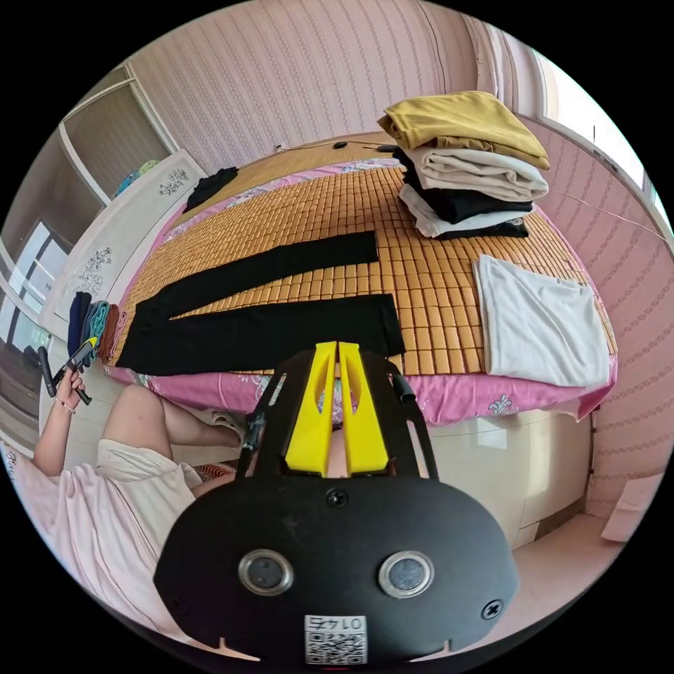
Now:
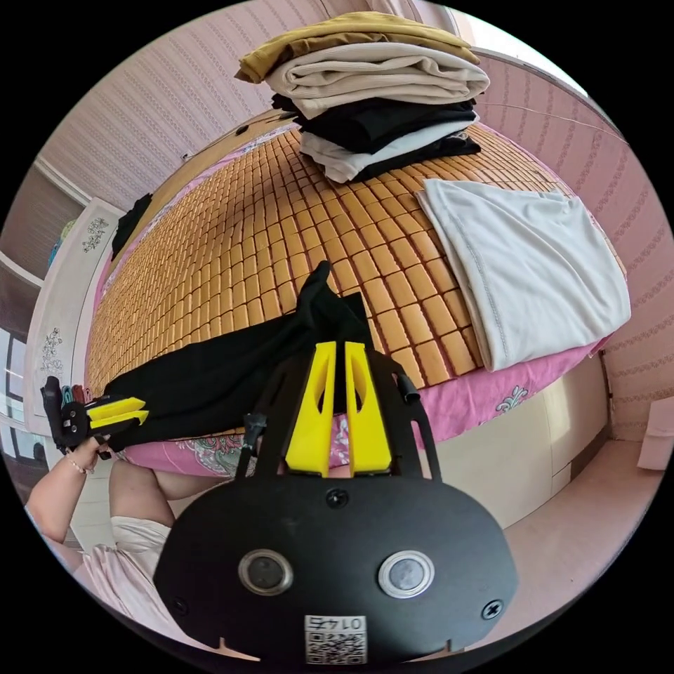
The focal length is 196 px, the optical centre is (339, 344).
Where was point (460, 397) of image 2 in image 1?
[467, 387]
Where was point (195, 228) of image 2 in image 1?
[297, 222]
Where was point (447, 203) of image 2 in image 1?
[489, 274]
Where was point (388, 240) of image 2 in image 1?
[447, 286]
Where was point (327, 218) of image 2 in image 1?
[411, 259]
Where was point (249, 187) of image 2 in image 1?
[351, 209]
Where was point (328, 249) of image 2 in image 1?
[409, 279]
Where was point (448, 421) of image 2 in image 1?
[457, 402]
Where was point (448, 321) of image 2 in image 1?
[470, 342]
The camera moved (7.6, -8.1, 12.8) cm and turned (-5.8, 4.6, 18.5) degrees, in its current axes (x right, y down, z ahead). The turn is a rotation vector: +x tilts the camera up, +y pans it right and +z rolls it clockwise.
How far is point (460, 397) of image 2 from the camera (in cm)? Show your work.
Same point in image 1: (467, 387)
Lens distortion: too large to triangulate
Estimated depth ≈ 17.8 cm
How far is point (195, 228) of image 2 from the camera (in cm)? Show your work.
Same point in image 1: (297, 222)
Lens distortion: too large to triangulate
Estimated depth ≈ 39.5 cm
